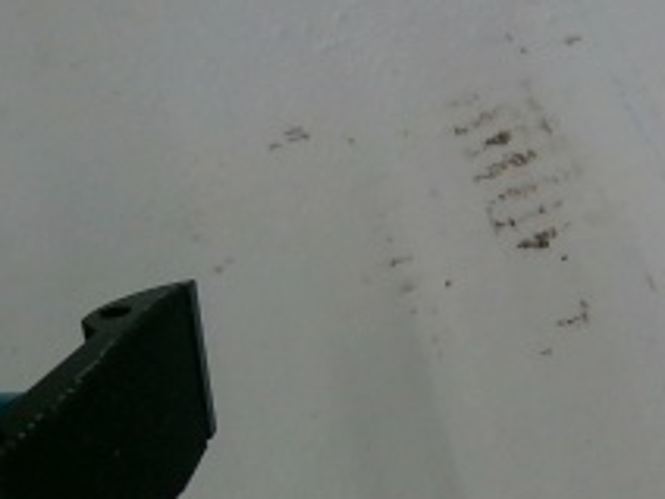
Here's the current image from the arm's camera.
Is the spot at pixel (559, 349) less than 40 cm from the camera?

yes

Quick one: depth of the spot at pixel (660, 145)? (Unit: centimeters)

Around 26.9 cm.

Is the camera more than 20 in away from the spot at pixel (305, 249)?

no

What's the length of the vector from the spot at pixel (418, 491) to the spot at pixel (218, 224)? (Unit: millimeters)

Around 122 mm, point to point.

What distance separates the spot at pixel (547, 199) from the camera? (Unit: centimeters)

Its depth is about 26.4 cm.

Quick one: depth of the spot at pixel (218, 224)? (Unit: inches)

Depth: 10.5 in.

